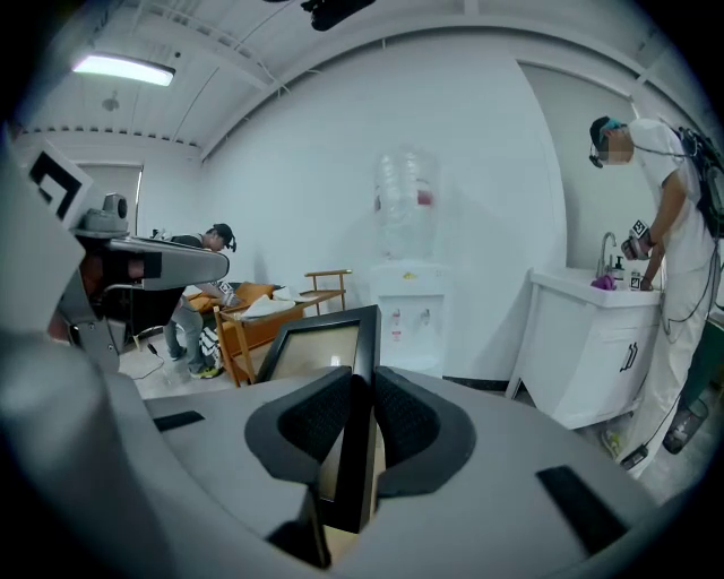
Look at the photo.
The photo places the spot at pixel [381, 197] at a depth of 63 centimetres.
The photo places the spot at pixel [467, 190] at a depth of 78 centimetres.
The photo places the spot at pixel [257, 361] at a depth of 65 centimetres.
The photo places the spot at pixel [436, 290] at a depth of 58 centimetres.
